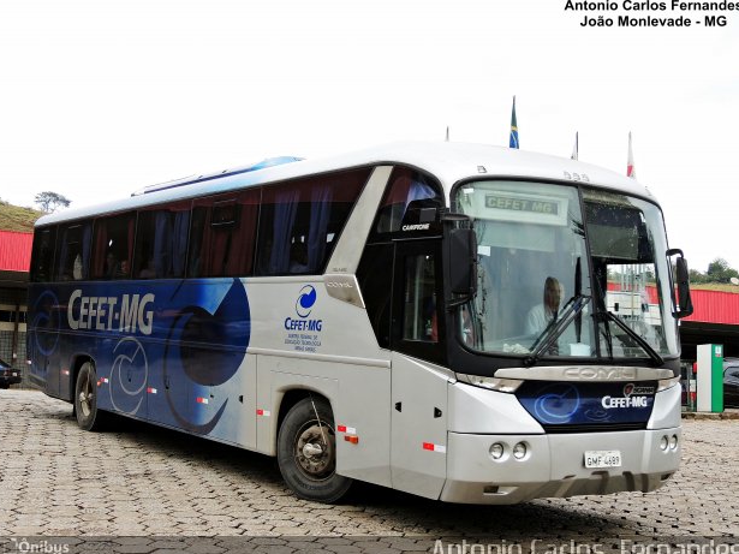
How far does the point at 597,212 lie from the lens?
7932mm

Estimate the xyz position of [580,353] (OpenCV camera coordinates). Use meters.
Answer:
(1.64, 0.60, 7.37)

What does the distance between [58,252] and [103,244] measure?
74.5 inches

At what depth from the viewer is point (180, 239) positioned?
1163 cm

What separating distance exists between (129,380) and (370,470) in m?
5.71

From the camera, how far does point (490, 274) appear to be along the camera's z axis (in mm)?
7316

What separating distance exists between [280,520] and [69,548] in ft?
6.11

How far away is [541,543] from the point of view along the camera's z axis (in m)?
7.54

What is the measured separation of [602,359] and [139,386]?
691 centimetres

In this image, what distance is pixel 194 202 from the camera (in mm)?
11424

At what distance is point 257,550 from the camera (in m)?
6.84

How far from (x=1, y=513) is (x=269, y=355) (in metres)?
2.92

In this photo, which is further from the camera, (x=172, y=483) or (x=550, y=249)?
(x=172, y=483)

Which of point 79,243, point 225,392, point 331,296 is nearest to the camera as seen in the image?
point 331,296

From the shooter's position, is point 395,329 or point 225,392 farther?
point 225,392

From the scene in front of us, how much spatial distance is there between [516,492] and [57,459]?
20.2ft

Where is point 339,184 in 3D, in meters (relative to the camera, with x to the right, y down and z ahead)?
(-0.28, -0.87, 8.89)

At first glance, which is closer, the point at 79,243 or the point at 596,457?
the point at 596,457

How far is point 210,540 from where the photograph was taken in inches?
282

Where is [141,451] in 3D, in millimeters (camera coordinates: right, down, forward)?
(-2926, 2233, 12161)

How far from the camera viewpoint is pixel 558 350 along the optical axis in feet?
23.9

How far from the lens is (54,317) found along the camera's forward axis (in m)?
15.2

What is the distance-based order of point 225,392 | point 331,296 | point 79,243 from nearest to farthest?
point 331,296, point 225,392, point 79,243
